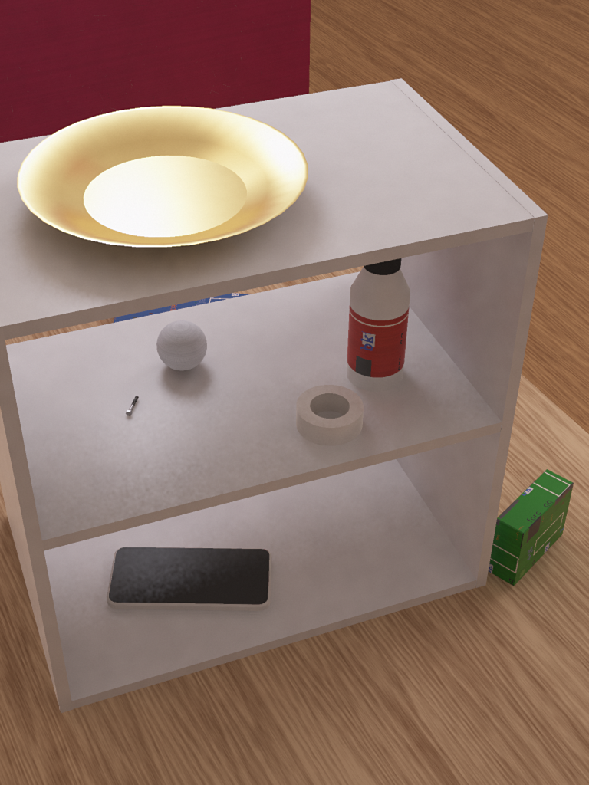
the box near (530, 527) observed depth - 103.9 cm
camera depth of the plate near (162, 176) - 86.0 cm
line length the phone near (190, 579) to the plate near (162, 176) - 38.2 cm
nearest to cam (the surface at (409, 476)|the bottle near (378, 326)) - the bottle near (378, 326)
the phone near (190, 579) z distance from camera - 105.5 cm
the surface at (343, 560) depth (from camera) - 108.5 cm
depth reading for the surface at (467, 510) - 105.3 cm
